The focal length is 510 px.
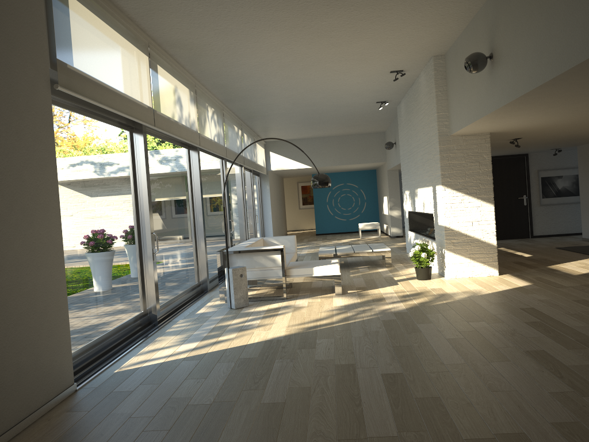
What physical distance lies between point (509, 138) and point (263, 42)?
4.37 meters

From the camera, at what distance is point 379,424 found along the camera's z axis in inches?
104

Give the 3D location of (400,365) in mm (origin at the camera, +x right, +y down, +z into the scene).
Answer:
(736, 1049, 3539)

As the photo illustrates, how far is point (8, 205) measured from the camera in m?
2.91

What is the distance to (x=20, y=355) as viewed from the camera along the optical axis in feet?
9.61

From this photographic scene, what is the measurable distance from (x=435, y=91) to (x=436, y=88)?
0.03 m

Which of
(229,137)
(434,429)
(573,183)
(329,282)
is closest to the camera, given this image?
(434,429)

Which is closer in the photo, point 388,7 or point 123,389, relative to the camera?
point 123,389

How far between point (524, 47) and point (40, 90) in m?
3.70

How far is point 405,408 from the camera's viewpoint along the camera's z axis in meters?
2.82

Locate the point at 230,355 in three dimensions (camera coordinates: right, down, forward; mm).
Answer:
(-513, 1127, 4082)

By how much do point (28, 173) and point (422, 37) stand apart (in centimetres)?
473

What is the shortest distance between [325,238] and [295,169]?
2.70 m

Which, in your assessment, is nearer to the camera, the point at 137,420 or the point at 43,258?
the point at 137,420

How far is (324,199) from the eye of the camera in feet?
59.8

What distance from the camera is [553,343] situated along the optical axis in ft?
12.4

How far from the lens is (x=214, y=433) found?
267cm

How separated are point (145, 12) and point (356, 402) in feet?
12.8

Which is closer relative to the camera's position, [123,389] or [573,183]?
[123,389]

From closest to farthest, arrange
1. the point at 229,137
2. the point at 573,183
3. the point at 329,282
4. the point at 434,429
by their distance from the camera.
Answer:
the point at 434,429 < the point at 329,282 < the point at 229,137 < the point at 573,183

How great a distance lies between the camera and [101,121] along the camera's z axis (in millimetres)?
4693

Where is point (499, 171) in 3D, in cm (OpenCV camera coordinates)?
(475, -99, 1182)

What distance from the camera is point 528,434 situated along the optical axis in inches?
95.2
